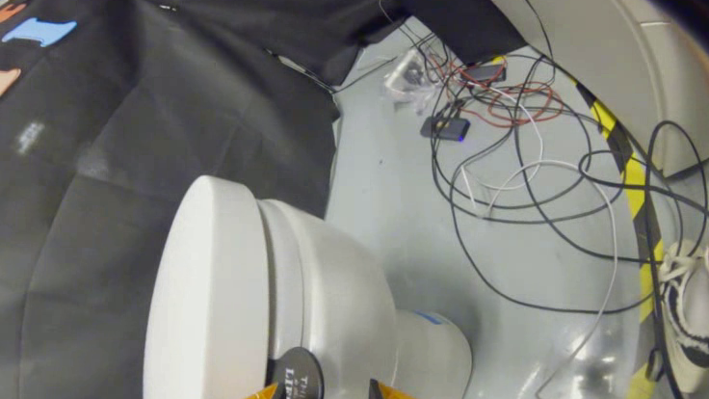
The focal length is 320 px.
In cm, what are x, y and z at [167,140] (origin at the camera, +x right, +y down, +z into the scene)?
(-47.0, -20.4, 70.6)

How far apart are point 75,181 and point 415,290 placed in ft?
2.577

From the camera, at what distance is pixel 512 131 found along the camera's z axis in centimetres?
51.1

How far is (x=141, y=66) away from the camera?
2.240 feet

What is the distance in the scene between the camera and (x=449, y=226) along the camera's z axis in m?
0.548

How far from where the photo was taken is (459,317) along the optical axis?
17.28 inches

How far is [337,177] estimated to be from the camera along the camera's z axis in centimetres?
95.8

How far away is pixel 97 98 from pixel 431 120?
0.833 m

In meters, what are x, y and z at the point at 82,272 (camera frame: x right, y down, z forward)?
(-0.587, 0.138, 0.477)

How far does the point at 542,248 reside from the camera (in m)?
0.391

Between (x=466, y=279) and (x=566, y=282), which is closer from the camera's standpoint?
(x=566, y=282)

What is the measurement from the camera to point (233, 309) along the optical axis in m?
0.143

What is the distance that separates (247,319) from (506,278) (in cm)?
39.5

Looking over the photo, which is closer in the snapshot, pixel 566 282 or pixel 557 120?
pixel 566 282

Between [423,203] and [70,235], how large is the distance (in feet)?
2.510

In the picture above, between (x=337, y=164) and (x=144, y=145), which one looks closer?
(x=144, y=145)

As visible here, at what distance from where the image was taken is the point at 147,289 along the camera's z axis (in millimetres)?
579
